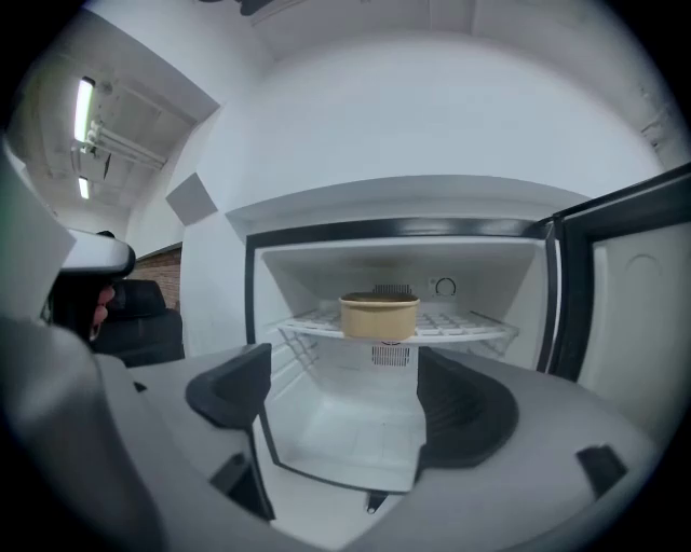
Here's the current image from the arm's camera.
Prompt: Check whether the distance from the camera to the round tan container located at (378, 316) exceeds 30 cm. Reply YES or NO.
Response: NO.

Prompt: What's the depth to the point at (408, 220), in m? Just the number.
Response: 0.169

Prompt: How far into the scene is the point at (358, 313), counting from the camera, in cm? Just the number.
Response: 19.0

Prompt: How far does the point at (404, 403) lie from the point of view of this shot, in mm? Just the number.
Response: 338

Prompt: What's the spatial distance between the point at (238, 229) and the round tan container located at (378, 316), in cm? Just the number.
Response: 82.8

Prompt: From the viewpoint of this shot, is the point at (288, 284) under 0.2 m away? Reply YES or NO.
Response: NO.

